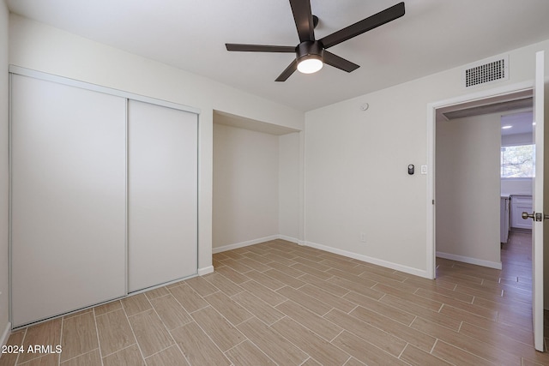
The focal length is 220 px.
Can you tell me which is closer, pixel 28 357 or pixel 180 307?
pixel 28 357

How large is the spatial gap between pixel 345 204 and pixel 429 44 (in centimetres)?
236

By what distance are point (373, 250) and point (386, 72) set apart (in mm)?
2486

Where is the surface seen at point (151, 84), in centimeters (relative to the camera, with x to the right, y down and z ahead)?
(-139, -111, 252)

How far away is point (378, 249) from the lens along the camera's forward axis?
334 cm

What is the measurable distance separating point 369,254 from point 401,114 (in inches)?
82.9

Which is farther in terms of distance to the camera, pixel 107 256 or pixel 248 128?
pixel 248 128

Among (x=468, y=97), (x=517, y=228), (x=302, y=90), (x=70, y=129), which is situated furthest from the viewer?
(x=517, y=228)

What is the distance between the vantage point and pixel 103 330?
1852 mm

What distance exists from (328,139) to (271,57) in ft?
6.46

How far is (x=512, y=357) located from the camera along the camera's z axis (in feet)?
5.15

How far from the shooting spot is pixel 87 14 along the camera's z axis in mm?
1824

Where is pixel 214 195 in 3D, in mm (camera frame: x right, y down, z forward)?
(-1074, 229, 3965)

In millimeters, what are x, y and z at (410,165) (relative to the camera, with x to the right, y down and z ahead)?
(1832, -243, 3008)

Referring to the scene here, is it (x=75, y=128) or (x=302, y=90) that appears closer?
(x=75, y=128)

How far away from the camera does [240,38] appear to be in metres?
2.12

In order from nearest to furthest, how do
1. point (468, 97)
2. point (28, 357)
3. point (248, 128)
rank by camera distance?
point (28, 357) → point (468, 97) → point (248, 128)

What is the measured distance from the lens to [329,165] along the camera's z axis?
397 cm

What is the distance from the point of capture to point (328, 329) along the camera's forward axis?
1.87m

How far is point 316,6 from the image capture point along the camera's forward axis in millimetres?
1717

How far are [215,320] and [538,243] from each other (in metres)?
2.60

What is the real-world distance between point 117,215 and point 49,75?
4.50 ft

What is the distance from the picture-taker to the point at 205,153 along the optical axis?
2.94 meters
